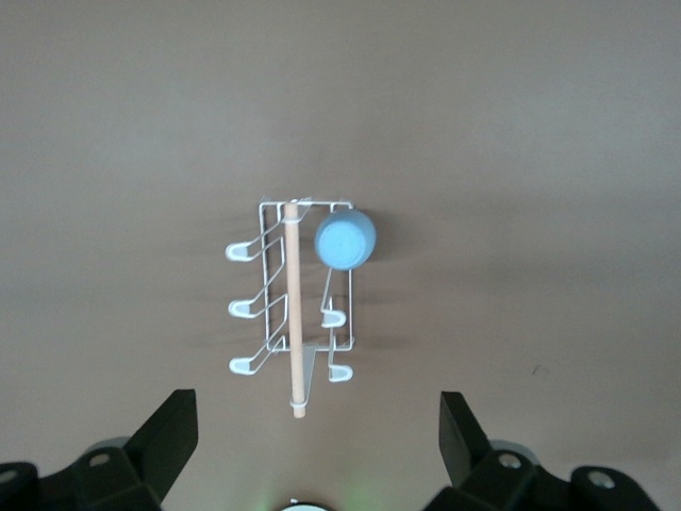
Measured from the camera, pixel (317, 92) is 569 mm away.
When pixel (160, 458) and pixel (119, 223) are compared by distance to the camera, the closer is pixel (160, 458).
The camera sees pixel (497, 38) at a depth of 551 mm.
